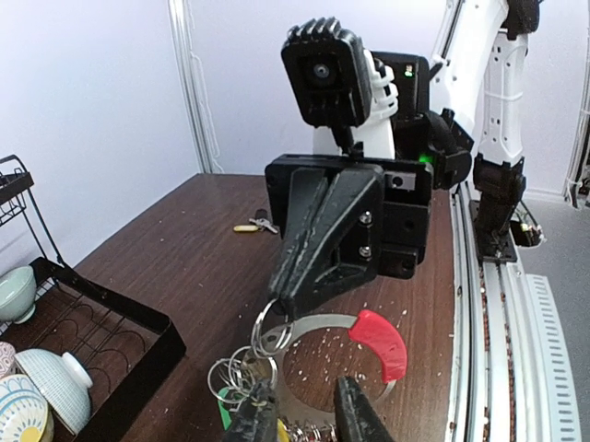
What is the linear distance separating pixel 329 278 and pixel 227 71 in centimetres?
78.5

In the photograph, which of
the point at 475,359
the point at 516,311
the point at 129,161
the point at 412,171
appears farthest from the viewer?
the point at 129,161

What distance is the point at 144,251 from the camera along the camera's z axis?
21.92 inches

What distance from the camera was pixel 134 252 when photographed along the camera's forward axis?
55.7cm

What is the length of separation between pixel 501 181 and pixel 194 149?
0.806 meters

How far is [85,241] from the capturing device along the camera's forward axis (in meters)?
0.564

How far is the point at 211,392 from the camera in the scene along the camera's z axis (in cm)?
30.1

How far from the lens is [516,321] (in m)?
0.327

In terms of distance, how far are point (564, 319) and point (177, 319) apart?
53.9 cm

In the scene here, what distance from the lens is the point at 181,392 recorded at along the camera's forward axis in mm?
302

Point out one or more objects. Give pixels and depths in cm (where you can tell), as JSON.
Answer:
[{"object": "brown table", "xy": [184, 277], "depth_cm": 48.0}, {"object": "keys", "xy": [253, 226], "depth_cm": 59.0}, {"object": "keyring", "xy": [378, 342]}]

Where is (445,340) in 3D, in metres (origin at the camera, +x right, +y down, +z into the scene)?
(0.169, 0.131, 0.329)

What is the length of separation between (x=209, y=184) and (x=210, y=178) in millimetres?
47

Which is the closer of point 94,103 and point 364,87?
point 364,87

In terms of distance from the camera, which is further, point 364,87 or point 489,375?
point 489,375

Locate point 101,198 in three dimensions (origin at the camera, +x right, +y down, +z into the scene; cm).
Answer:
(-45.8, -7.3, 59.8)

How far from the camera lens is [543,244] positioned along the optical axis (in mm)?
441

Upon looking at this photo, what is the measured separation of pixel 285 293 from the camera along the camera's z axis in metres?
0.118
